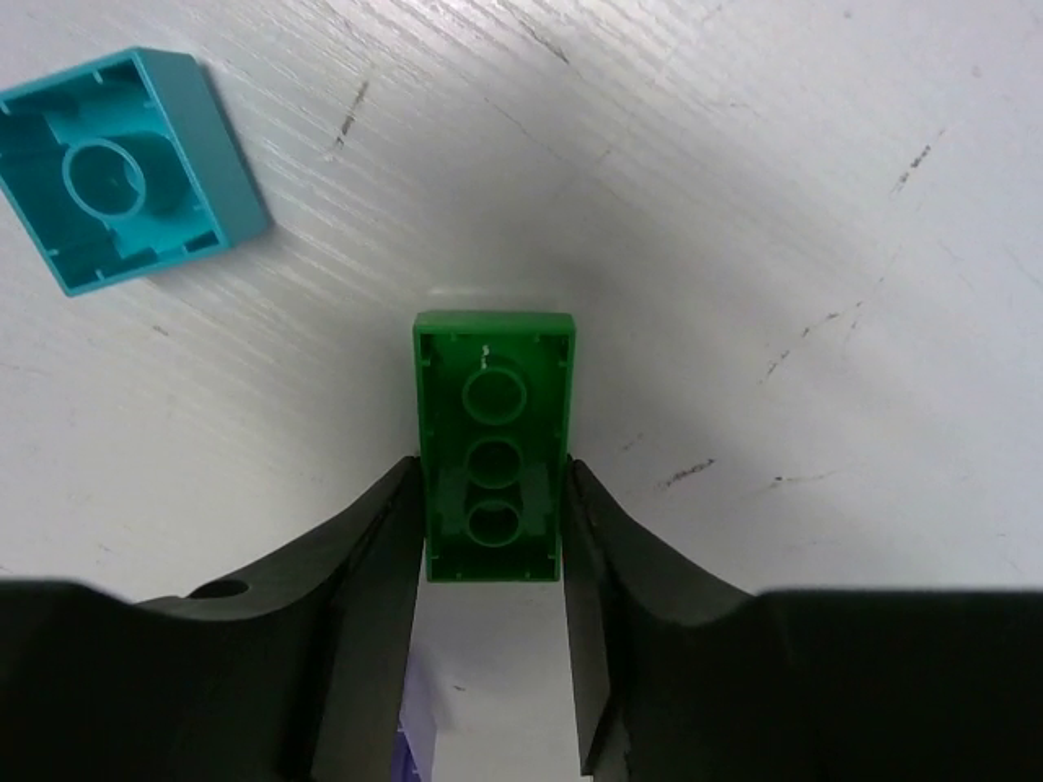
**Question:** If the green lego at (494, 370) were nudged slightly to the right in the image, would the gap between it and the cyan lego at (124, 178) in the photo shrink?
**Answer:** no

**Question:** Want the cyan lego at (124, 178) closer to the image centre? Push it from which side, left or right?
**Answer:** left

